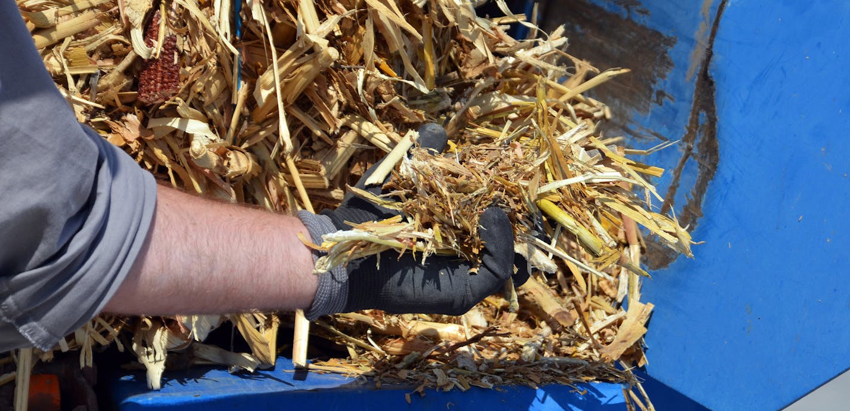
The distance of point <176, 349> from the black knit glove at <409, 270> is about 23.3 cm.
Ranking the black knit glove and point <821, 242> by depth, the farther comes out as point <821, 242>.
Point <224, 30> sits 72.9 cm from the camera.
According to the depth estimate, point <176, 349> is 78.5 cm from the camera.
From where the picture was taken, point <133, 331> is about 78.6 cm away.
